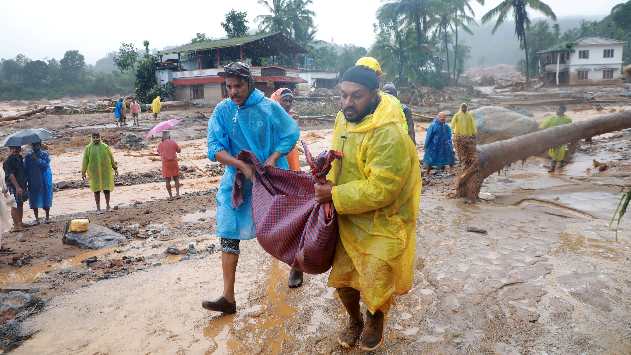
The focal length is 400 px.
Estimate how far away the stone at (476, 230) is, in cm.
466.4
